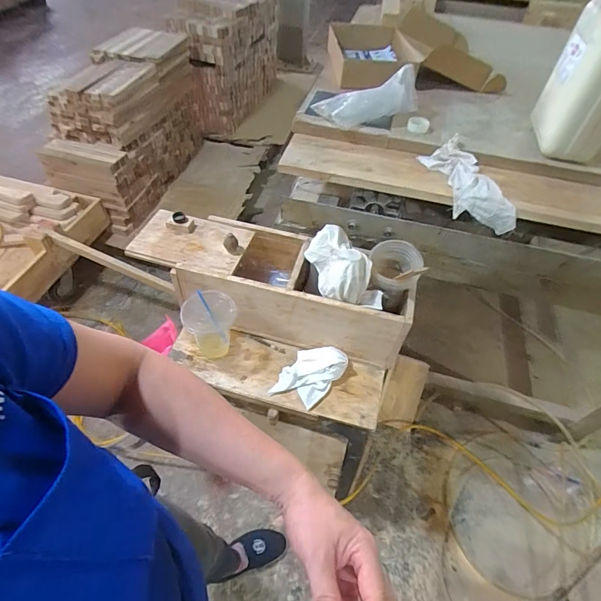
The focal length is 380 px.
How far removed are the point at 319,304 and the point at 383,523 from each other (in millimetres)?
839

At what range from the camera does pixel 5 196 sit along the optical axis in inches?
56.68

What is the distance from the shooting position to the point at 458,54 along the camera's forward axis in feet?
3.130

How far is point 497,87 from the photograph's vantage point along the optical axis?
102.7cm

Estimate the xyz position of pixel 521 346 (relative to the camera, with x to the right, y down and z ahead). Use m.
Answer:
(1.035, 0.214, 1.768)

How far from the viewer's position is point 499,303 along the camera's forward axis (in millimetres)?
1800

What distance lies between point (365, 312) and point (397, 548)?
84.0cm

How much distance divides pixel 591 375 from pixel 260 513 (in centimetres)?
129.6

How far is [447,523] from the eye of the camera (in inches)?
47.27

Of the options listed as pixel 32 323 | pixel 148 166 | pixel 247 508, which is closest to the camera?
pixel 32 323

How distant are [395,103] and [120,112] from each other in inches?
40.15

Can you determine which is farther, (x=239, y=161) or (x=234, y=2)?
(x=239, y=161)

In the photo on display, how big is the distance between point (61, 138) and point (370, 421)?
62.65 inches

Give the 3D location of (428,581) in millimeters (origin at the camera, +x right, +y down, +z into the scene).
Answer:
(371, 811, 1094)

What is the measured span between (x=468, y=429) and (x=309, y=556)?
128.2cm

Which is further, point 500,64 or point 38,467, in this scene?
point 500,64

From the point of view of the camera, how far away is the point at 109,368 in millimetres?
342

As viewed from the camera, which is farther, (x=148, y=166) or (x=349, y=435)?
(x=148, y=166)

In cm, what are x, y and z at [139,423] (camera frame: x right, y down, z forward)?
(-15.3, 11.7, 36.1)

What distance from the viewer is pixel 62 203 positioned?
4.850ft

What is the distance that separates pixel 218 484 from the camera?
48.60 inches

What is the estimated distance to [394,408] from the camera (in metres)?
1.341

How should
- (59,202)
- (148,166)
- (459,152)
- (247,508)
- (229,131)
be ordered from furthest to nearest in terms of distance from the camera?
(229,131) > (148,166) > (59,202) > (247,508) > (459,152)
